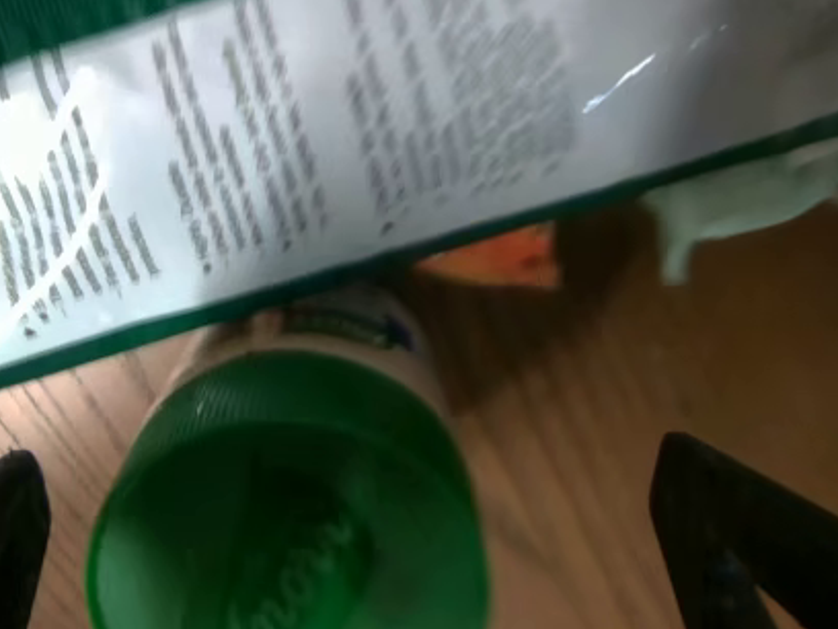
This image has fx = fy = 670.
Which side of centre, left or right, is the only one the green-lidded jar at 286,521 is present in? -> Left
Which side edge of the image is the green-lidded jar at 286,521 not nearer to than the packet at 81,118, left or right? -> Left
